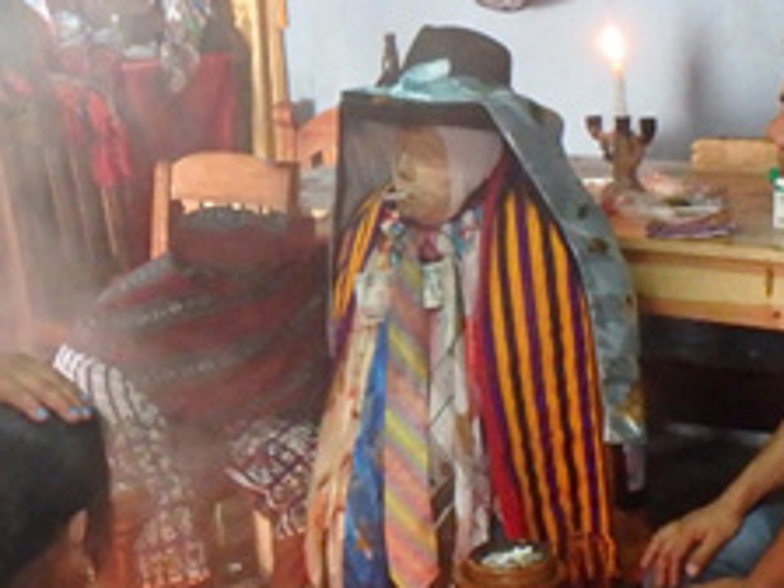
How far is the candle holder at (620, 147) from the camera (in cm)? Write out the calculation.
Opposite edges: (620, 114), (620, 188)
Actual size ≈ 20.1 cm
Size in pixels = 188 - 114 = 74 px
Focal length ≈ 1410 px
Depth = focal length · actual size / size in pixels = 1410 · 20.1 / 74 = 383.0 cm
